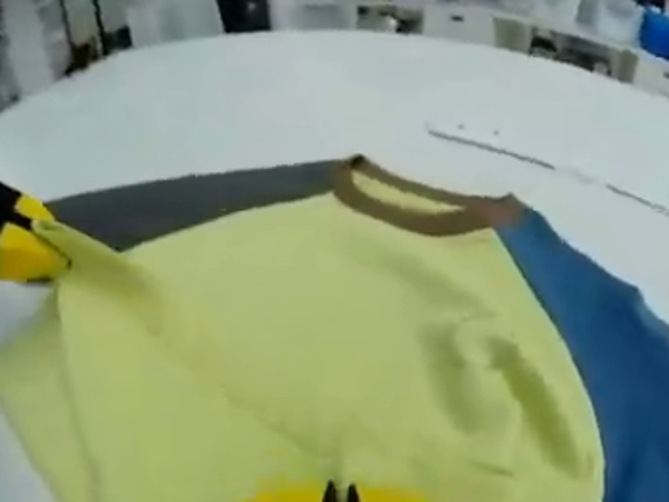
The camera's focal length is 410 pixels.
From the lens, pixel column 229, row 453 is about 144 millimeters away.
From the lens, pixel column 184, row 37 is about 2863 millimeters away.
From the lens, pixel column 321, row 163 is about 331 millimeters away.
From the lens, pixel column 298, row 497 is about 89 millimeters away.
